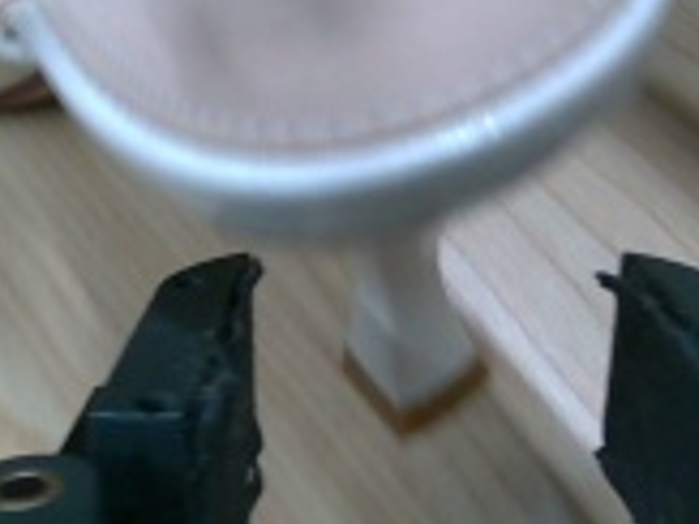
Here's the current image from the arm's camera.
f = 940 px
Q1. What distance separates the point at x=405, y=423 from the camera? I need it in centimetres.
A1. about 12.8 cm

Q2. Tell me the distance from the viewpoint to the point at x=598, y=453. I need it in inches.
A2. about 4.7 in

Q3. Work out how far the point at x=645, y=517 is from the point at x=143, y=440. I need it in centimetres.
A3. about 5.4 cm

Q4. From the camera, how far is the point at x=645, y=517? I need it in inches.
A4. about 3.7 in

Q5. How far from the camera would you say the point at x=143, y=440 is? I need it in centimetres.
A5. about 6.8 cm

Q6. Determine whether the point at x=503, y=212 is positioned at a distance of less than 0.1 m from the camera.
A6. nope

